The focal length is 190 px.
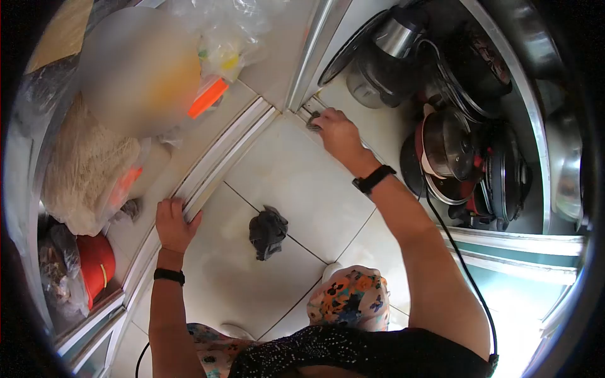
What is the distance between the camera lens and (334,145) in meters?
0.368

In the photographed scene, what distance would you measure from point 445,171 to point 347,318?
0.375m

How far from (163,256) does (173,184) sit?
16.6 cm

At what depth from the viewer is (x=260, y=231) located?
532mm

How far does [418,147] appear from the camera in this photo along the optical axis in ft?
1.249

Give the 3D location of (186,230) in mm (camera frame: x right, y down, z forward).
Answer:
(-249, 107, 361)

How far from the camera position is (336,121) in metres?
0.377

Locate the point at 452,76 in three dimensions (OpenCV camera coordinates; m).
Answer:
(0.373, -0.257, 0.313)

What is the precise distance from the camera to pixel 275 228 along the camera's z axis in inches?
20.99

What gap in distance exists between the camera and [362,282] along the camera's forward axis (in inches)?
10.32

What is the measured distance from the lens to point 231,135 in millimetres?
411

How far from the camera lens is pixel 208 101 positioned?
28.3 cm

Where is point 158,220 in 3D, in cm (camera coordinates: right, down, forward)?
(-32.0, 8.7, 34.3)

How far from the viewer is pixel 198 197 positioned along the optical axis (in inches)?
15.54
